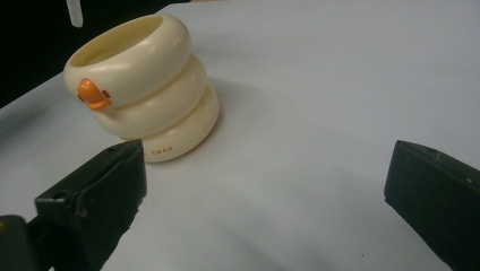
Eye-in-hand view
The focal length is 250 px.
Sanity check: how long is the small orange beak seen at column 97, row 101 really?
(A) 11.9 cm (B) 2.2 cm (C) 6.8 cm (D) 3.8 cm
(B) 2.2 cm
